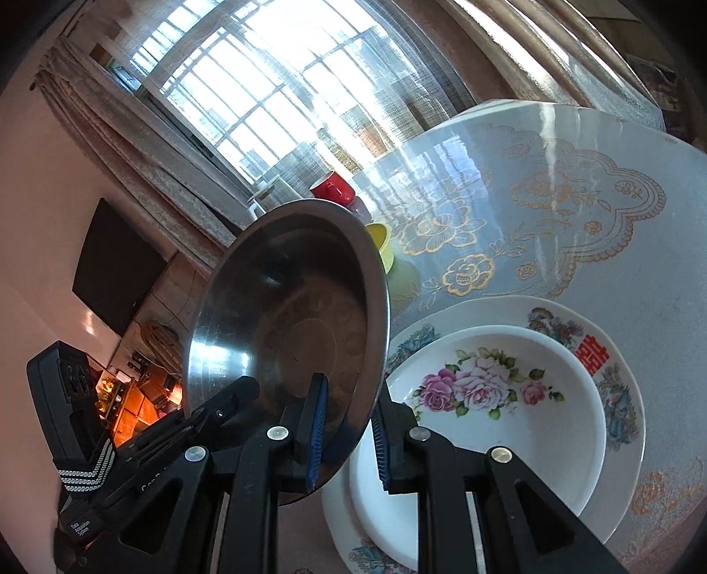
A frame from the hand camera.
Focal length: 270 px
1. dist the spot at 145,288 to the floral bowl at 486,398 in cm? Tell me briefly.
Estimated: 181.4 cm.
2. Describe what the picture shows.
A black gripper holds a metal bowl over a table with a patterned cover, where flower-decorated white dishes are stacked near a red cup and a yellow container, with a curtained window behind.
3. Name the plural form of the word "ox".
Oxen
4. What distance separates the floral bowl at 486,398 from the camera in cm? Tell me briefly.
15.1 cm, roughly.
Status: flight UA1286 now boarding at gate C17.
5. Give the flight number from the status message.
UA1286
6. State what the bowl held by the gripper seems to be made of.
It seems to be made of shiny metal, probably stainless steel.
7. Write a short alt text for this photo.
A gripper holds a shiny bowl beside stacked floral dishes on a table near a bright window.
